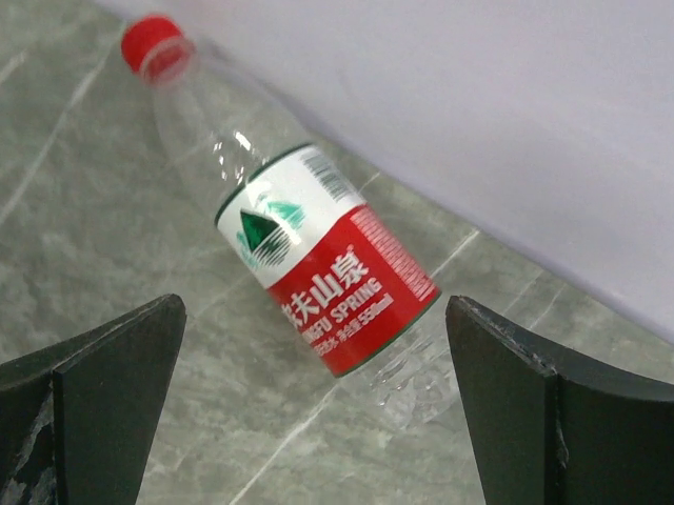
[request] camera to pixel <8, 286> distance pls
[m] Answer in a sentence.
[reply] Along the camera's viewing axis, pixel <8, 286> is 0.220 m out.
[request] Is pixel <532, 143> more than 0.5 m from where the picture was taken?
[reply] nope
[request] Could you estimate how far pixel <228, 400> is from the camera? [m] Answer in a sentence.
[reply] From the look of it, pixel <228, 400> is 0.227 m from the camera.
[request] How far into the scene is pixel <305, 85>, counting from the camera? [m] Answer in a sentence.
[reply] Seen from the camera, pixel <305, 85> lies at a depth of 0.258 m.
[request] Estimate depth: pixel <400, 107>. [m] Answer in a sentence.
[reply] The distance between the lens and pixel <400, 107> is 0.247 m.
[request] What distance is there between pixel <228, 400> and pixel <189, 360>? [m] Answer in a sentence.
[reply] The Euclidean distance from pixel <228, 400> to pixel <189, 360> measures 0.028 m.
